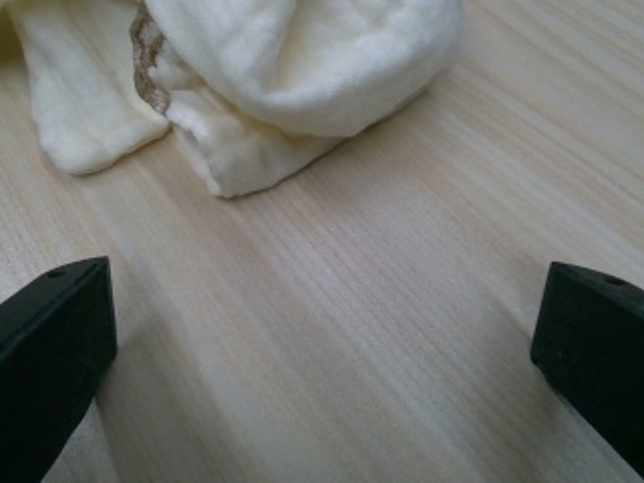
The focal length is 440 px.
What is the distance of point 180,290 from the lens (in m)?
0.101

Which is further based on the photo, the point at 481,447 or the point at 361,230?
the point at 361,230

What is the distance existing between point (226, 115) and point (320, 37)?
0.029 m

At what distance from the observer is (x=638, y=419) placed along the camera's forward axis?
6.7 centimetres

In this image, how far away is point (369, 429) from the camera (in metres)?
0.091

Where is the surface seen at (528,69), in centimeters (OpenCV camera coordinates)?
(6.4, -5.4, 14.4)

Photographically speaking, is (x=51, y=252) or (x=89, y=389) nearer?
(x=89, y=389)

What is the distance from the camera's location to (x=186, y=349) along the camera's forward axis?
95 millimetres

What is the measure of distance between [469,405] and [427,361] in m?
0.012

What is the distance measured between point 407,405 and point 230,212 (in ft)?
0.203

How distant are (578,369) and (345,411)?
43 millimetres

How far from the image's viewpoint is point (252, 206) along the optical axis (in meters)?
0.113

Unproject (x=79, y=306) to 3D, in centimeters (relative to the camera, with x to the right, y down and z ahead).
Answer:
(-3.8, 1.0, 6.5)

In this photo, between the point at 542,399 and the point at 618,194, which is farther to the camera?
the point at 618,194

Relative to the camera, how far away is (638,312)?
0.066 metres

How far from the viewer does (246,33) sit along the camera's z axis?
0.296ft

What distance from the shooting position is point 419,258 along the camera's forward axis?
4.33 inches

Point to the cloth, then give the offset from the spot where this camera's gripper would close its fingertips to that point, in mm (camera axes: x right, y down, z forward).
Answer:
[256, 81], offset (-12, -41, -20)
